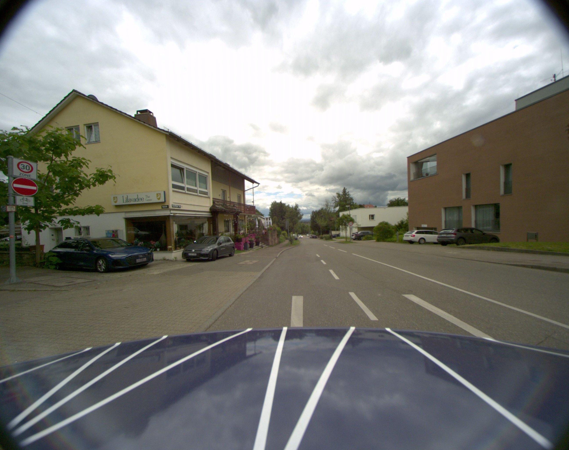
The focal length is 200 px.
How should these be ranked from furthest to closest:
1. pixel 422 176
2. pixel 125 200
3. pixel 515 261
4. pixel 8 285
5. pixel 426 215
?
pixel 422 176 → pixel 426 215 → pixel 125 200 → pixel 515 261 → pixel 8 285

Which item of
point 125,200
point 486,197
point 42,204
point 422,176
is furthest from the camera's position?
point 422,176

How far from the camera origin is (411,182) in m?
26.9

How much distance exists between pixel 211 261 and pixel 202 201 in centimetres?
526

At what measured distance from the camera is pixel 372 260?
10896mm

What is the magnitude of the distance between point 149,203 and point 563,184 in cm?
2683

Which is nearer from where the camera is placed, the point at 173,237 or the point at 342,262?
the point at 342,262

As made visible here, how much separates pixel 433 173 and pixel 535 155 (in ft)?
30.2

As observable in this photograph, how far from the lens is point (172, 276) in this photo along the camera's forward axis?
793 centimetres

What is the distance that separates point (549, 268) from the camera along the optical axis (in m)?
7.29

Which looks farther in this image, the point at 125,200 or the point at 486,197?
the point at 486,197

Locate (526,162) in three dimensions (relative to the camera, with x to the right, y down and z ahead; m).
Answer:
(18.66, -5.03, 15.47)

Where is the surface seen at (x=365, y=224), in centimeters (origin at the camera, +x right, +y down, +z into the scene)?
(1989, -56, 4970)

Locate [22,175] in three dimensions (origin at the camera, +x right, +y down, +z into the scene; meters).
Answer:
(-8.67, -1.71, 6.59)

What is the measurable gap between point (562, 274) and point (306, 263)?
906cm

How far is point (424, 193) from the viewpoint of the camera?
24.9 m

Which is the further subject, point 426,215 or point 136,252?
point 426,215

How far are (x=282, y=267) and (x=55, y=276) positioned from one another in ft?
29.4

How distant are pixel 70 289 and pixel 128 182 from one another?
24.2 ft

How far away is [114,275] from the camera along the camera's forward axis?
27.5ft

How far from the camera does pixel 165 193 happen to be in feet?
36.4

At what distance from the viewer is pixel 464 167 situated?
2005 centimetres

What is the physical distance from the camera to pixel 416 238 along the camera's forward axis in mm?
19918
